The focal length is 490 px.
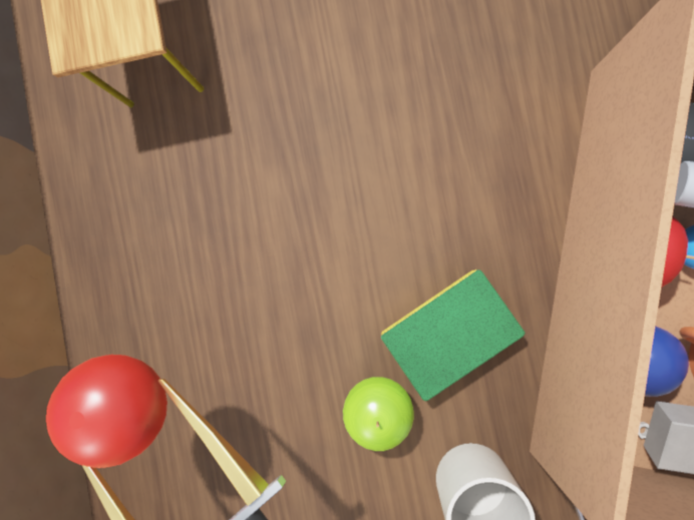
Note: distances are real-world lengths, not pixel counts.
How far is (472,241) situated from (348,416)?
20.6 cm

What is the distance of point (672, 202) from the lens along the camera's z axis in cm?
30.5

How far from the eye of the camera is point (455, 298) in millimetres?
450

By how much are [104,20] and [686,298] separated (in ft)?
1.90

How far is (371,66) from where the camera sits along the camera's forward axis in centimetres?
49.9

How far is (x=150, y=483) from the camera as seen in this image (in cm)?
49.8

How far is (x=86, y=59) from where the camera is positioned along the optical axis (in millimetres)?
405

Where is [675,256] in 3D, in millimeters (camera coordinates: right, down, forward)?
(269, -2, 394)

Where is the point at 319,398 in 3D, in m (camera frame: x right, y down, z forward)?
(-0.027, 0.139, 0.487)

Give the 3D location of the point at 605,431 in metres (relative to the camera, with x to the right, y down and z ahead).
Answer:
(0.176, 0.117, 0.329)

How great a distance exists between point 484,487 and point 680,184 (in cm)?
31.9

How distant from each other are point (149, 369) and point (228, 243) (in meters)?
0.19

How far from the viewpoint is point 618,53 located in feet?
1.38

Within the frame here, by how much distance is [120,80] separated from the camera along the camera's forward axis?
521 millimetres

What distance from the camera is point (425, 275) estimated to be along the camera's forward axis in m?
0.48

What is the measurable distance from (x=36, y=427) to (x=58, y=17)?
0.36 m

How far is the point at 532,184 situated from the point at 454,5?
200mm

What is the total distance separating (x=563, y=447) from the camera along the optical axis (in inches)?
15.45

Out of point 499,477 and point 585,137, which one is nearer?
point 499,477
